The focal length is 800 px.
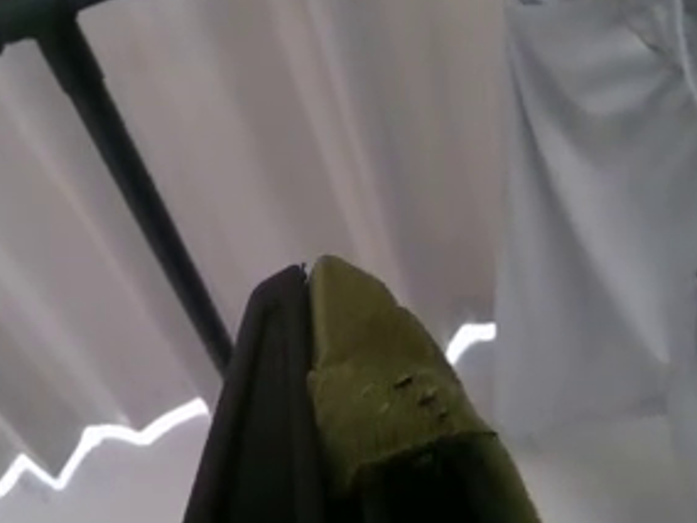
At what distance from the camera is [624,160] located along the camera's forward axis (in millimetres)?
605

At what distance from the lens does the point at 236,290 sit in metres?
1.413

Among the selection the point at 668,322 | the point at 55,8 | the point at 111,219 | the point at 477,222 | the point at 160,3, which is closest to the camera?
the point at 55,8

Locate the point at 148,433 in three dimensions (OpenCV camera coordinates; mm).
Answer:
(-411, 354, 1586)

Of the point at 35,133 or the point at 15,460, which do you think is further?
the point at 15,460

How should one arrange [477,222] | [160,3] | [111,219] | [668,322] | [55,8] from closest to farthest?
[55,8], [668,322], [160,3], [111,219], [477,222]

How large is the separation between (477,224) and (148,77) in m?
0.620

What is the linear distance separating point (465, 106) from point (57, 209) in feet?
2.143

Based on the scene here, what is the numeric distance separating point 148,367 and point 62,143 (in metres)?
0.520

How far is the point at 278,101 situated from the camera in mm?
1198

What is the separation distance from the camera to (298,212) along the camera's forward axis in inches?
52.67

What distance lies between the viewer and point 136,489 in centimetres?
150.7

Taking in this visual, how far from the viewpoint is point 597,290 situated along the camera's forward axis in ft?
2.272

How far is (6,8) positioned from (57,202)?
916 millimetres

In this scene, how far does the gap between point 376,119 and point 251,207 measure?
247mm

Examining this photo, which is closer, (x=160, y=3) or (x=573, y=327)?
(x=573, y=327)

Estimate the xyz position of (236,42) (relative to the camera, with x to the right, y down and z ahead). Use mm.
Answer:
(-158, -302, 1122)

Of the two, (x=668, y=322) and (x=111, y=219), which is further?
(x=111, y=219)

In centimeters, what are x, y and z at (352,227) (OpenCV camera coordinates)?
(0.2, -5.5, 137.3)

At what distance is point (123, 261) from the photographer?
131.5 centimetres

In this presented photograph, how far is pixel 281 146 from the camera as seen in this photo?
1250 mm

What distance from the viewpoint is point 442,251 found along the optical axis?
144.3 cm

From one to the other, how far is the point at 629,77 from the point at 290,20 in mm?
669
